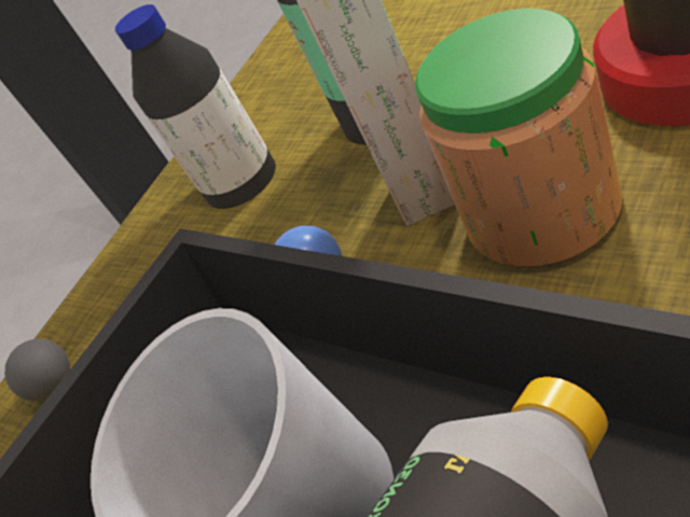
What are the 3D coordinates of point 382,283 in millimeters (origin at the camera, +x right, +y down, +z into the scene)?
(16, 11, 353)

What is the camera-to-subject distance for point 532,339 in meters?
0.327

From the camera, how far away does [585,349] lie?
313mm

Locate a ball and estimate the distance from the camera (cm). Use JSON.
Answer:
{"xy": [36, 368], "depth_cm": 47.7}

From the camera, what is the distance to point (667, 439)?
330 mm

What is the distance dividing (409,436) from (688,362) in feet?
0.451

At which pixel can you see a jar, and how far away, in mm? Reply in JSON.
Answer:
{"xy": [521, 136], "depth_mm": 355}

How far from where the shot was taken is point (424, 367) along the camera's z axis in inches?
15.73

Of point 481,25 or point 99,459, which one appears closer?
point 99,459

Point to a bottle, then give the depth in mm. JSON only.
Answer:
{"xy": [195, 111], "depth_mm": 510}

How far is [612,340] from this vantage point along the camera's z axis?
29.9 centimetres

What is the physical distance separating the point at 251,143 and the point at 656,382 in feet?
1.081

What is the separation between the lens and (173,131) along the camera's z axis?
0.519 m

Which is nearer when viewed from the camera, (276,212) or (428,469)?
(428,469)

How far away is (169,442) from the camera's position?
0.298 meters

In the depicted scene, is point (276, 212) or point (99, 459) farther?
point (276, 212)

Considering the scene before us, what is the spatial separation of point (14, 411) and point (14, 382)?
4.1 centimetres

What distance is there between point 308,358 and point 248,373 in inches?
5.33

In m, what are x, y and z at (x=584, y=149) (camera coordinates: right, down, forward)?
(0.111, -0.051, 0.371)

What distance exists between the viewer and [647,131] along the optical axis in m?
0.456
